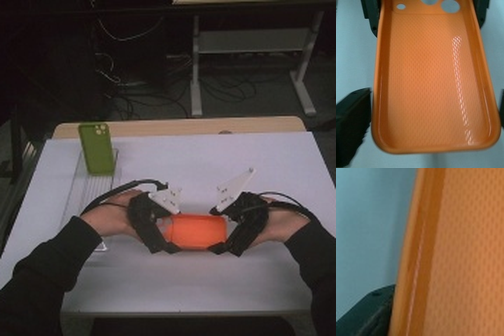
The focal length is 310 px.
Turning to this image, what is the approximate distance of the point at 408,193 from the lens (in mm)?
208

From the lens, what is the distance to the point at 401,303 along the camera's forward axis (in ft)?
0.259

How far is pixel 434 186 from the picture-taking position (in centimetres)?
9.8

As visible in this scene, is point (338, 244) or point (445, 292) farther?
point (338, 244)

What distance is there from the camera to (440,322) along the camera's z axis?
8.2cm

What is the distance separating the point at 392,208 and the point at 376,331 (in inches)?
5.45

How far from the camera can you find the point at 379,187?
0.214 m

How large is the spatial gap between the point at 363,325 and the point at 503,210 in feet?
0.163

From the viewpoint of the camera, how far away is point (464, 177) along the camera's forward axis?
9.8 centimetres

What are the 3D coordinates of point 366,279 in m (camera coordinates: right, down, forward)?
(-0.029, 0.016, 0.190)

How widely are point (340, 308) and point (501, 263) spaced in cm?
12.4

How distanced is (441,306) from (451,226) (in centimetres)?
2.4

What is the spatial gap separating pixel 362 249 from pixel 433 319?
4.82 inches

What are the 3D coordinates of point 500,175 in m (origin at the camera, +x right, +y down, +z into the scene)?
(0.025, -0.024, 0.096)

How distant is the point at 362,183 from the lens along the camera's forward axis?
0.217m

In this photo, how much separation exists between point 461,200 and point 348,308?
0.114 m

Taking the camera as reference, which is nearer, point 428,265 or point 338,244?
point 428,265

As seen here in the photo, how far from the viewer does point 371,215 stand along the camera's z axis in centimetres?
20.7

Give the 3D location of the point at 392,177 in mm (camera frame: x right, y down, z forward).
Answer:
(-16, -47, 215)

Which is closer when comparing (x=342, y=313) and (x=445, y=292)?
(x=445, y=292)

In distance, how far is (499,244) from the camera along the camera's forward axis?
0.284 feet
